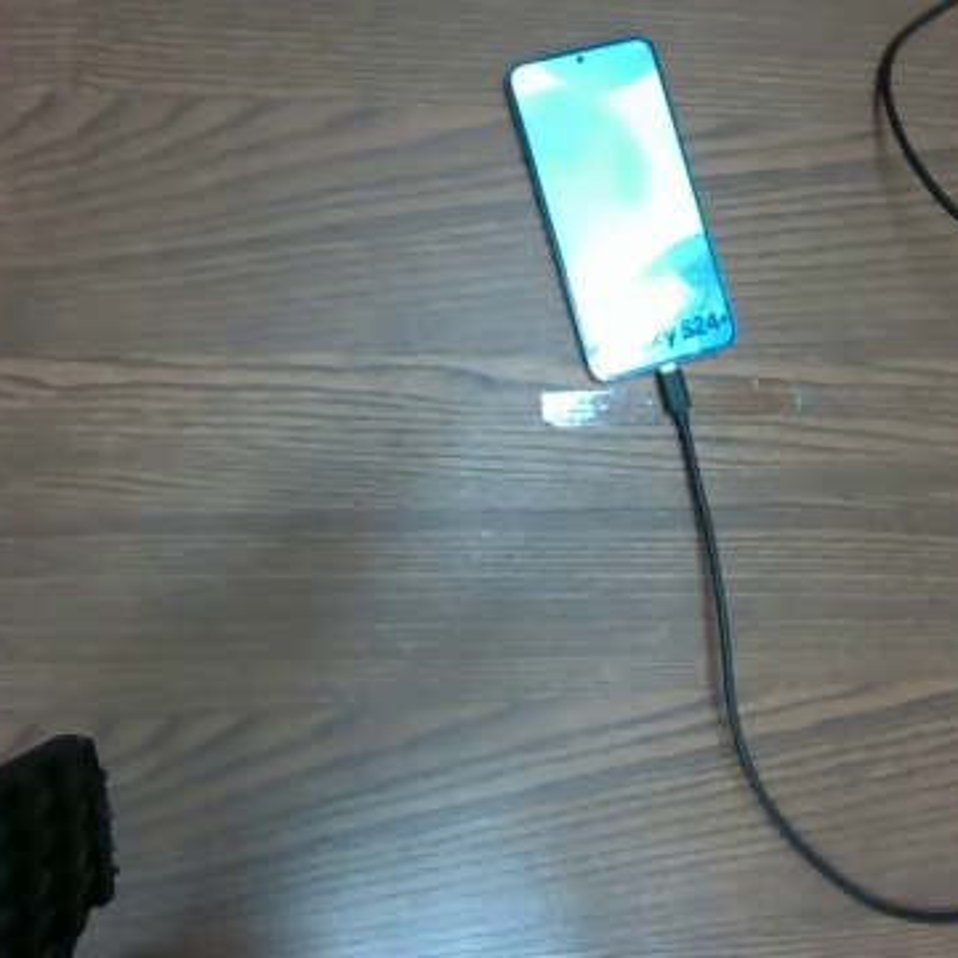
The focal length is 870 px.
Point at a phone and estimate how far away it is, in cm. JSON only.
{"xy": [592, 107], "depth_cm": 41.4}
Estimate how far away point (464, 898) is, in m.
0.403
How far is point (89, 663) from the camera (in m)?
0.383
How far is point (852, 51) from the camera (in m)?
0.442
